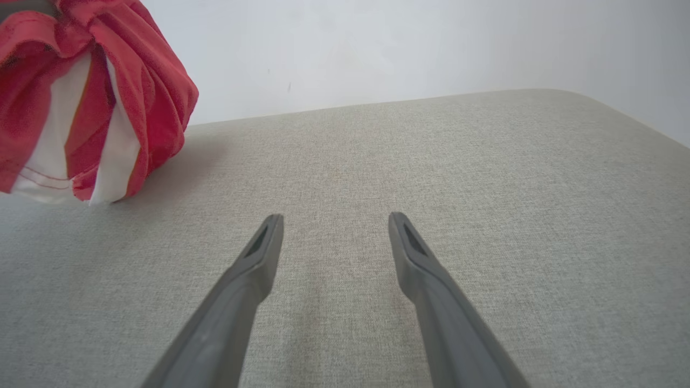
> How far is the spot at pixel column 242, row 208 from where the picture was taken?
~22.2 cm
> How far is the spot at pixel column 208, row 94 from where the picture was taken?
~58.6 cm
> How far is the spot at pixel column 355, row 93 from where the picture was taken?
~57.9 cm
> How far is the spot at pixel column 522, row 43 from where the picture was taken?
~50.3 cm
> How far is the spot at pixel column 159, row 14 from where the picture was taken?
~49.1 cm
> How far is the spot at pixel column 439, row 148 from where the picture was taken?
~26.4 cm
